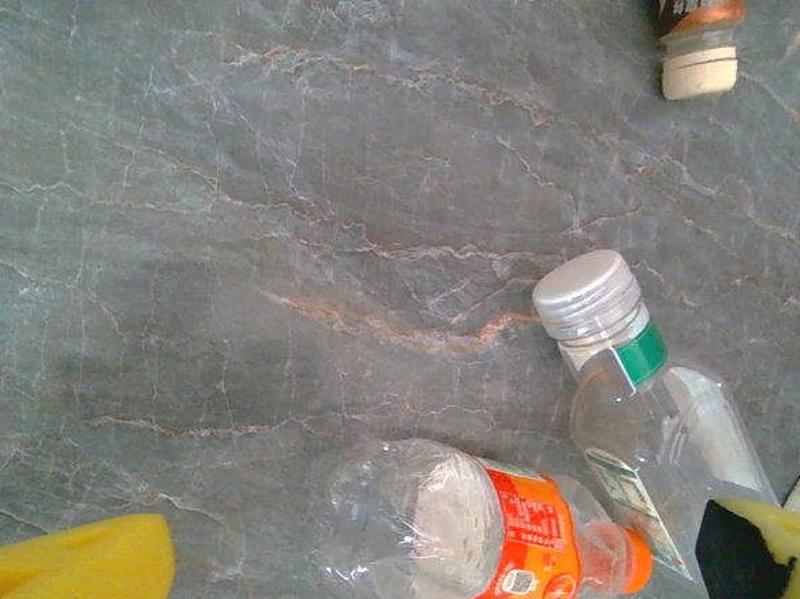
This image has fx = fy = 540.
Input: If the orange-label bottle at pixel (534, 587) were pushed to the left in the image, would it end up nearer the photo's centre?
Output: Yes.
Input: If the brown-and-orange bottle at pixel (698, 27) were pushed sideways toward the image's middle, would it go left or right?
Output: Left.
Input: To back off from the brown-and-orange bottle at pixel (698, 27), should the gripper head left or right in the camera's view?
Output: Left.
